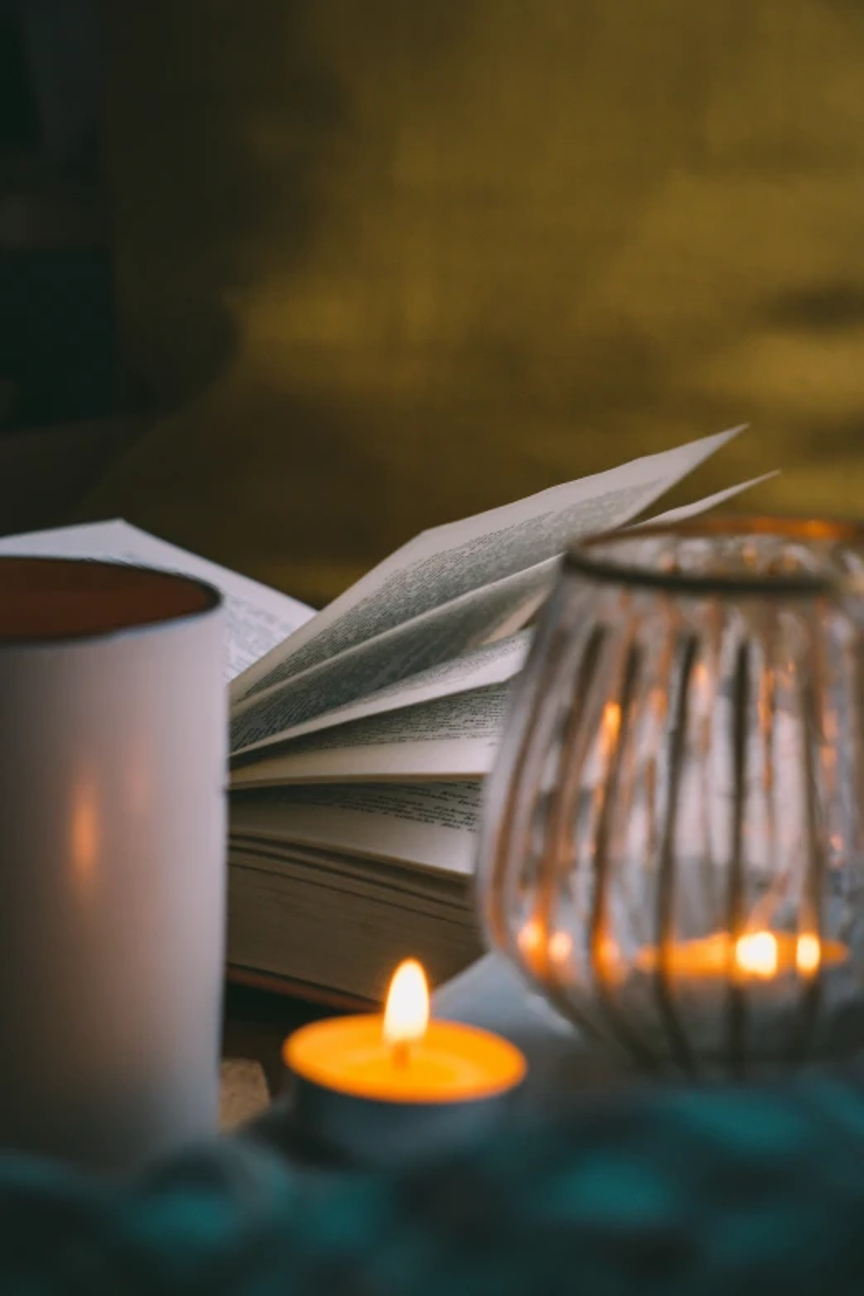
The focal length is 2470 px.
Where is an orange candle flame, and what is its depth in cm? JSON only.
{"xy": [406, 1010], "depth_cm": 39.3}
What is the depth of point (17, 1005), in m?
0.36
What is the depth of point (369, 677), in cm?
55.4
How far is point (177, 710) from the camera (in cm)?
36.8
